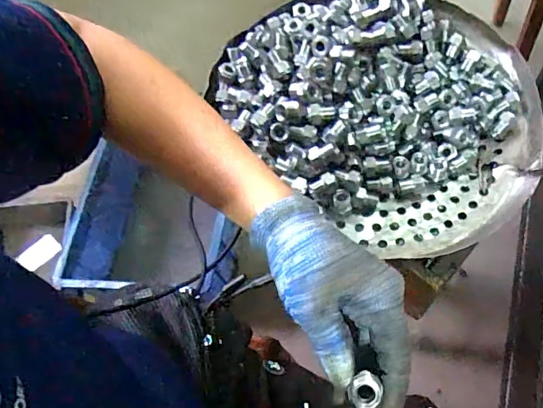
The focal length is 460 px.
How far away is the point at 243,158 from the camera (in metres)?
0.33

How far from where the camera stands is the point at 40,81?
11.30 inches

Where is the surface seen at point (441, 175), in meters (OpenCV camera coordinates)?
(0.195, -0.033, 0.507)

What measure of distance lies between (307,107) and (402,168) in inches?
4.84

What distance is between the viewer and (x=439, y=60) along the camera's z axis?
0.53m

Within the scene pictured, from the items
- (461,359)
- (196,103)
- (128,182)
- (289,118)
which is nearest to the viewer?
(196,103)

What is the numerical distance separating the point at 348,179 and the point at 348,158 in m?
0.03

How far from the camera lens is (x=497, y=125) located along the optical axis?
518 mm

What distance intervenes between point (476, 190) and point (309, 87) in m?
0.22

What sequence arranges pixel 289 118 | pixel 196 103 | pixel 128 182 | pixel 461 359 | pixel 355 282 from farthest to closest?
pixel 128 182 → pixel 461 359 → pixel 289 118 → pixel 196 103 → pixel 355 282

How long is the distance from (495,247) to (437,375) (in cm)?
31.3

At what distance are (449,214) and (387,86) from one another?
15.8 centimetres

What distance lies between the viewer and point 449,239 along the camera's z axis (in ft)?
1.54

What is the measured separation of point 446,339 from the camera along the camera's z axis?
93.7cm

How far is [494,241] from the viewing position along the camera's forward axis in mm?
957

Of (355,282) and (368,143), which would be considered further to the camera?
(368,143)

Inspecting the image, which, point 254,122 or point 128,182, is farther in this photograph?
point 128,182

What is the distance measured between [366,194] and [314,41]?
0.18m

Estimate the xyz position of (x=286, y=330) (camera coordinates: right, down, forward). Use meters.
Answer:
(0.036, 0.277, 1.001)

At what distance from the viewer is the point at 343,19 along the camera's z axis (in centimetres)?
57.2

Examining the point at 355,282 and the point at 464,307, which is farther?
the point at 464,307

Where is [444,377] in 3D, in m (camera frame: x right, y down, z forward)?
(0.364, 0.365, 0.892)

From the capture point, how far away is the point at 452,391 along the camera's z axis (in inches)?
33.99
